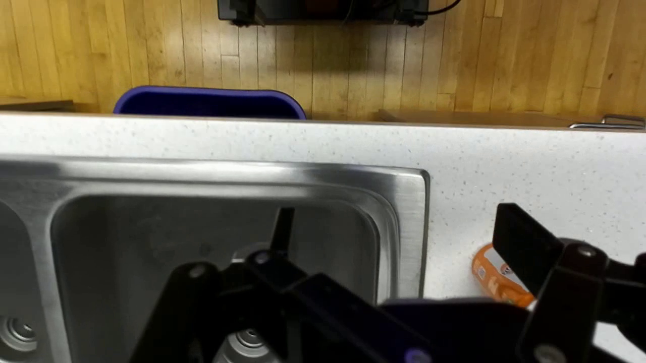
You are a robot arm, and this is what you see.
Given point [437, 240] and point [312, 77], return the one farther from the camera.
point [312, 77]

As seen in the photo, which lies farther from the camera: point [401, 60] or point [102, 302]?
point [401, 60]

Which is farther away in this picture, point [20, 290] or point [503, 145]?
point [20, 290]

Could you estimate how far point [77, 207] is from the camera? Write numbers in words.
forty centimetres

